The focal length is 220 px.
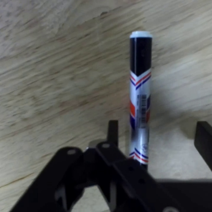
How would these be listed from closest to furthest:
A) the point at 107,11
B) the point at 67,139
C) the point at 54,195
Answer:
the point at 54,195 < the point at 107,11 < the point at 67,139

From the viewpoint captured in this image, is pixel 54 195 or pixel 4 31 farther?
pixel 4 31

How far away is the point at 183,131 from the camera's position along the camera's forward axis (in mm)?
172

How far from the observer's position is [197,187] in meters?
0.090

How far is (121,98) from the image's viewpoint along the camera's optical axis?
0.562ft

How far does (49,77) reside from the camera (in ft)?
0.568

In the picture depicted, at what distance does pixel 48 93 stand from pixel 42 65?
0.88 inches

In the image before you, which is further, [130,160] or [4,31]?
[4,31]

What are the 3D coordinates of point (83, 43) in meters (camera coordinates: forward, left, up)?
(0.165, 0.017, 0.048)

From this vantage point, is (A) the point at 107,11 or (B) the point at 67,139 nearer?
(A) the point at 107,11

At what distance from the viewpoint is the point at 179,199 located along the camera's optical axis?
84 millimetres

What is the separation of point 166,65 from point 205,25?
0.039 meters

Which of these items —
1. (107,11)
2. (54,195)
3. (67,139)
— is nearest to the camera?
(54,195)

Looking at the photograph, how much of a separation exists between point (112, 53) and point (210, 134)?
0.297ft

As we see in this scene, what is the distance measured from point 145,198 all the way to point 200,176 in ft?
0.415

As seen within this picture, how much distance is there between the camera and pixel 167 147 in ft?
0.579

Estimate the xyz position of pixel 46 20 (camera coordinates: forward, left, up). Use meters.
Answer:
(0.164, 0.044, 0.064)

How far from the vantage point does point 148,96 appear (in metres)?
0.156

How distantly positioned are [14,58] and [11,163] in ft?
0.294

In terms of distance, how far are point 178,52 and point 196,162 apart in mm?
92

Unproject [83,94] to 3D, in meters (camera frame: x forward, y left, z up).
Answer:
(0.173, 0.018, 0.009)

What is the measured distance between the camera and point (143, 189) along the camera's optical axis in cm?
8.1

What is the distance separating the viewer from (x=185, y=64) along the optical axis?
0.161 metres
